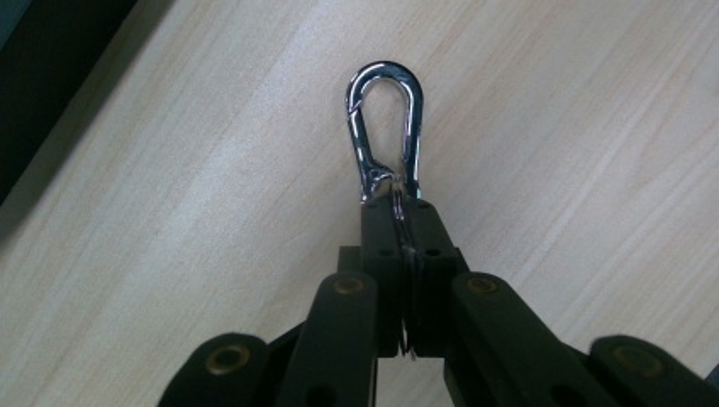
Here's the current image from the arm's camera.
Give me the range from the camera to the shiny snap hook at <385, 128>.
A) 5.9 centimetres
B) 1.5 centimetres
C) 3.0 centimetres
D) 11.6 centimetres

D

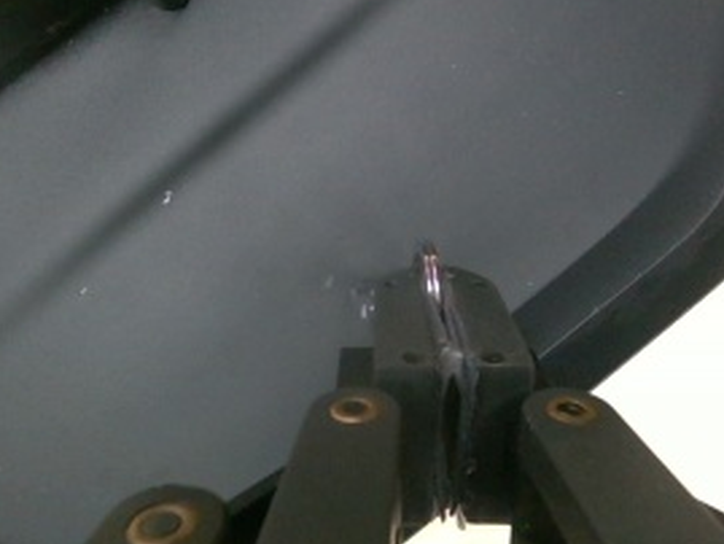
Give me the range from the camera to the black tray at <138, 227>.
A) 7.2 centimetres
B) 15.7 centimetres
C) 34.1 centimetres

B

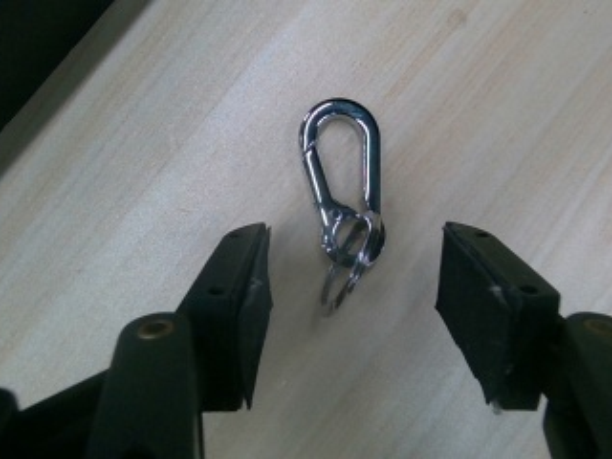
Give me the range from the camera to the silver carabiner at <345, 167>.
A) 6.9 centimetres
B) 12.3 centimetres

B

